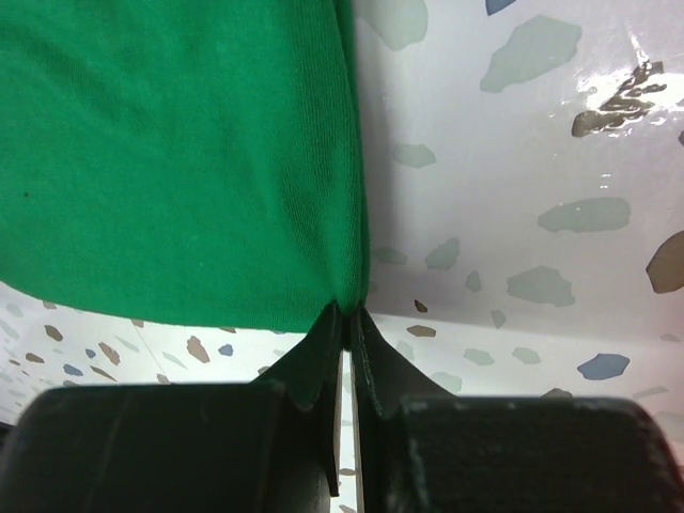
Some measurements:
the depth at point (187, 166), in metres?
0.133
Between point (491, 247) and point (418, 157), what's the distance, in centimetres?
3.4
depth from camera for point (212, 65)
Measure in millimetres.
109
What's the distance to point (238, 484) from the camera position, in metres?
0.030
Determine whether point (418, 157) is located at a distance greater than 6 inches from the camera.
No
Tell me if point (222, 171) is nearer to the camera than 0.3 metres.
Yes
